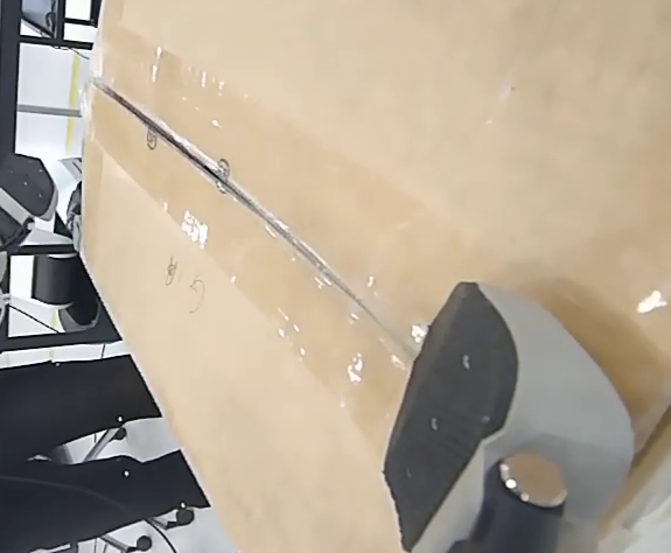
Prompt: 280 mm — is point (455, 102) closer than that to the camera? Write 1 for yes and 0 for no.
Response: 1

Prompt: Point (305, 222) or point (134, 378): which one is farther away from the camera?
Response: point (134, 378)

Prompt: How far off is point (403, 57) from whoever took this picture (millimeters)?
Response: 131 mm

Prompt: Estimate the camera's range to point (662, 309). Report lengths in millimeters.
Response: 94 mm

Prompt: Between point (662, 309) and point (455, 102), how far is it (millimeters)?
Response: 54 mm

